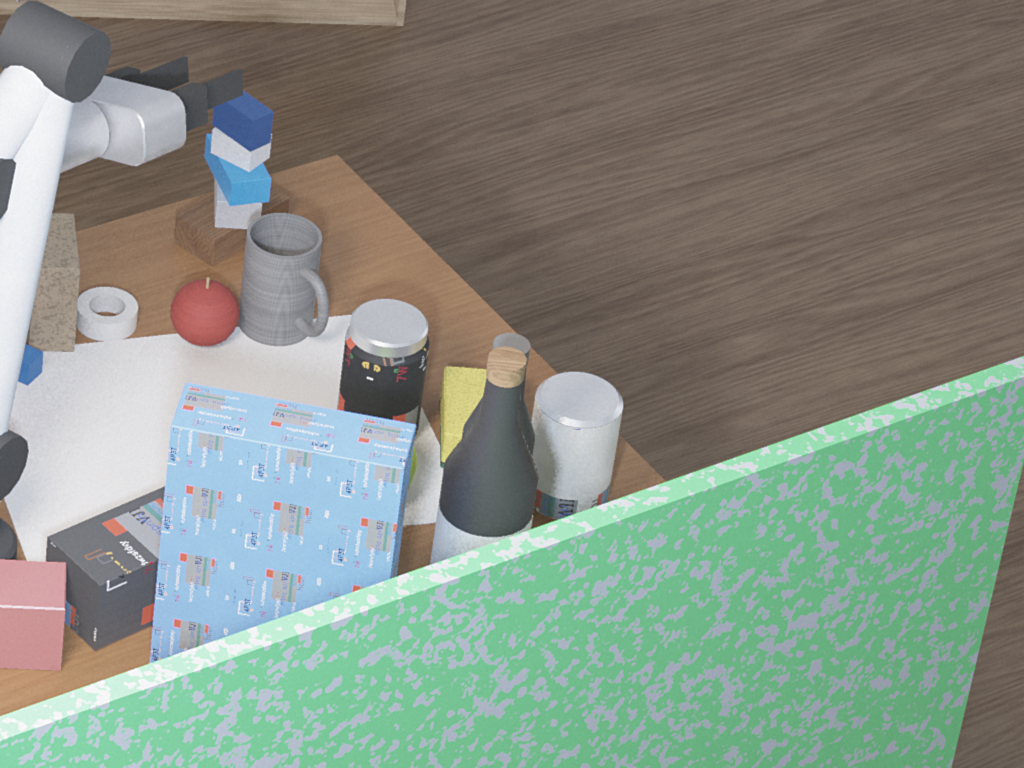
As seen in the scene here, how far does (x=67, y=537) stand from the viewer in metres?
3.712

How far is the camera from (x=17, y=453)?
369.5cm

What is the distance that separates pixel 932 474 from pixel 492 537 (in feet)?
1.229

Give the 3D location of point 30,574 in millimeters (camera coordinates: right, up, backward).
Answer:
(-385, -152, -3680)

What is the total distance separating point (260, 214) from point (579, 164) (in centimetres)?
128.9

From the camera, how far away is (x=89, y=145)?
3639 mm

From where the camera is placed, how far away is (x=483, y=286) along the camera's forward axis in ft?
16.957

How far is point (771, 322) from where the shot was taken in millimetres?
5177

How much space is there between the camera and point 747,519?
338.6cm

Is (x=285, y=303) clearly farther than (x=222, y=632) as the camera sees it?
Yes

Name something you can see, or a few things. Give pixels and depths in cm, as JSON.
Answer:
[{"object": "can", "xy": [574, 442], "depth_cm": 385.6}]

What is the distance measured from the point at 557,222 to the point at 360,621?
2123mm

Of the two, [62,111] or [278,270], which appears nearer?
[62,111]

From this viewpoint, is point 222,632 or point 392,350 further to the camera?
point 392,350

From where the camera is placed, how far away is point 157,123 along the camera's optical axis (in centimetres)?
364.6

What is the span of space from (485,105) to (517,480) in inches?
73.30

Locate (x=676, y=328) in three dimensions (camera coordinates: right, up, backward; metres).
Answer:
(0.184, 0.062, -5.148)

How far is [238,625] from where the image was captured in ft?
11.886
